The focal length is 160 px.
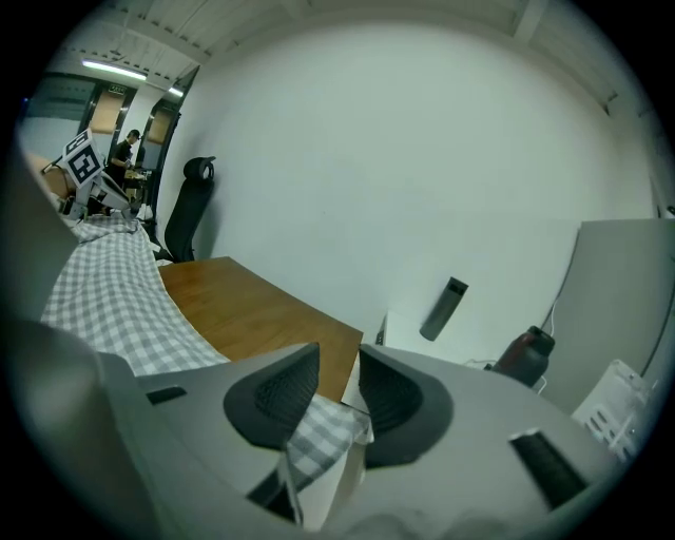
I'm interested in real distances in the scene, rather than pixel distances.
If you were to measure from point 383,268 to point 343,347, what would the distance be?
12.90 inches

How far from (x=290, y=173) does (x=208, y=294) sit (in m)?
0.594

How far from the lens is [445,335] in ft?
1.710

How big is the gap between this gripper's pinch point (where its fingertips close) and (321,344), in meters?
0.270

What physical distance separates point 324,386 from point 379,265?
17.28 inches

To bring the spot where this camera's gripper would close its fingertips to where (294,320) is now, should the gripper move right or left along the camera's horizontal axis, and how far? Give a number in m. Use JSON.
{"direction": "left", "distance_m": 0.108}

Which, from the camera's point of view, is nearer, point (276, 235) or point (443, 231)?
point (443, 231)

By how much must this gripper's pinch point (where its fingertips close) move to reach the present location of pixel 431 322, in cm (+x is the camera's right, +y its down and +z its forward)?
(31.2, 12.2, 35.6)

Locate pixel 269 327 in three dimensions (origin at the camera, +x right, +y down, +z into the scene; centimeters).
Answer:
(-16.0, 13.4, 33.3)

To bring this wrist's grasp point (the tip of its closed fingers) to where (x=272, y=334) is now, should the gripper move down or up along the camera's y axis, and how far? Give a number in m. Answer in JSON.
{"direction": "down", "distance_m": 0.091}

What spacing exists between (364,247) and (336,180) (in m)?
0.286

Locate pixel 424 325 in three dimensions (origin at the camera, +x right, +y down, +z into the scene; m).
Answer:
(0.291, 0.193, 0.485)

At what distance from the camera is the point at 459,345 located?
1.592 ft

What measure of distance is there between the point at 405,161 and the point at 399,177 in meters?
0.066

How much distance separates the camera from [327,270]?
64.9 cm

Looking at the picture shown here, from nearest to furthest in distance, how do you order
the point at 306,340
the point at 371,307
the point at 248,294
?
the point at 306,340, the point at 248,294, the point at 371,307

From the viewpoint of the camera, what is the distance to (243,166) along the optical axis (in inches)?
28.38

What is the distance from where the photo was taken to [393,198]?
0.521 meters

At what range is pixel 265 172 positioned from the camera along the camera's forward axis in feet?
2.225

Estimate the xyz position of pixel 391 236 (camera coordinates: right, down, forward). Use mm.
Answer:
(190, -116, 547)

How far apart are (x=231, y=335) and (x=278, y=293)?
21.7cm

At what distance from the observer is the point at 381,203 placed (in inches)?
21.21

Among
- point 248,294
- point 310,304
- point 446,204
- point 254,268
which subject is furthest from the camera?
point 254,268

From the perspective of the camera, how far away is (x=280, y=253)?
2.342 feet

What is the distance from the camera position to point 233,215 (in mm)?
790

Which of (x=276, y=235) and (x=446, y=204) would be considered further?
(x=276, y=235)

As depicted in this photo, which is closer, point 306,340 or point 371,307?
point 306,340
